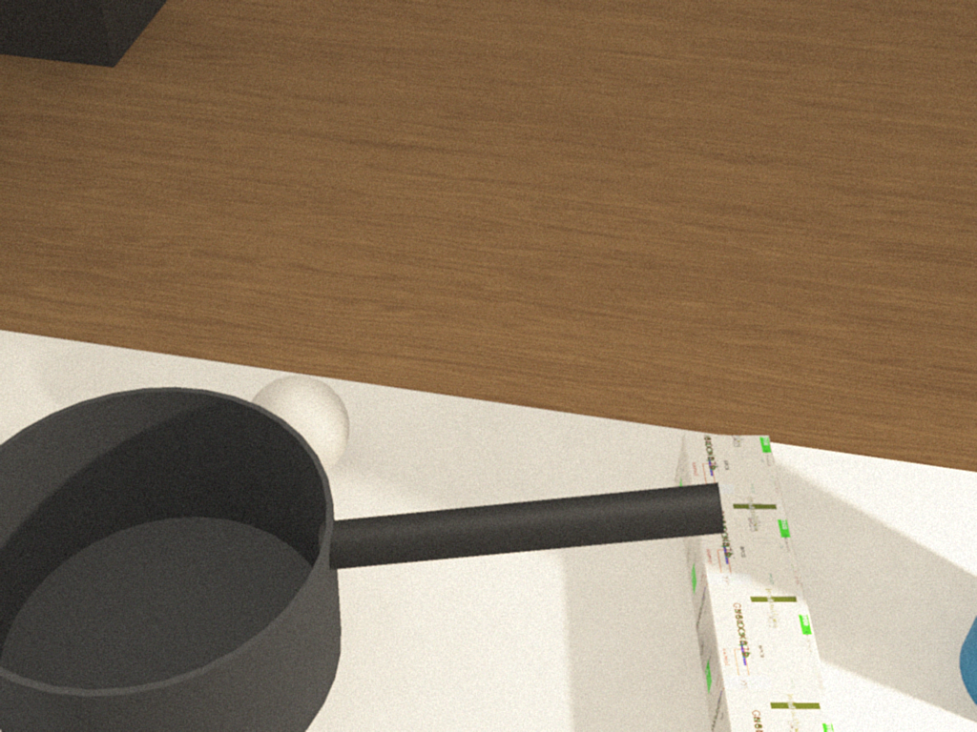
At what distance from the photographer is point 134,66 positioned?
7.873 ft

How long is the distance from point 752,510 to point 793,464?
0.086 metres

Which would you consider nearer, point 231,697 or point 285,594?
point 231,697

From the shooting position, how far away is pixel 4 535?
1.943 ft

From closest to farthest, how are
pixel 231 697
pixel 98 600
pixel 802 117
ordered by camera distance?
pixel 231 697, pixel 98 600, pixel 802 117

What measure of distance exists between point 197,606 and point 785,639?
28.4 centimetres

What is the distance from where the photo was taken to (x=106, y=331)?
1.851 metres

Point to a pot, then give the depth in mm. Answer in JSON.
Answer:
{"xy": [214, 555], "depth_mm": 645}

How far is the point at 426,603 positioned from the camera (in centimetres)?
63.0

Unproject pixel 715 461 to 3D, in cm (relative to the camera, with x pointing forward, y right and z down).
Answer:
(65.1, 11.8, 5.0)

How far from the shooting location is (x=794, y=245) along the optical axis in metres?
2.029

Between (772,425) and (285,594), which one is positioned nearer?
(285,594)

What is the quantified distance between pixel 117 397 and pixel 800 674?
341 mm

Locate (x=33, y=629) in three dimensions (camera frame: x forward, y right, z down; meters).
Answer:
(0.610, -0.221, 0.128)

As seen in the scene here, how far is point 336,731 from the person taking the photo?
0.577m

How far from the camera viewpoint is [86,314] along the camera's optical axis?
1878mm

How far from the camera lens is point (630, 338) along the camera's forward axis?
1858mm

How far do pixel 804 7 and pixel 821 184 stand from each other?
0.645 meters
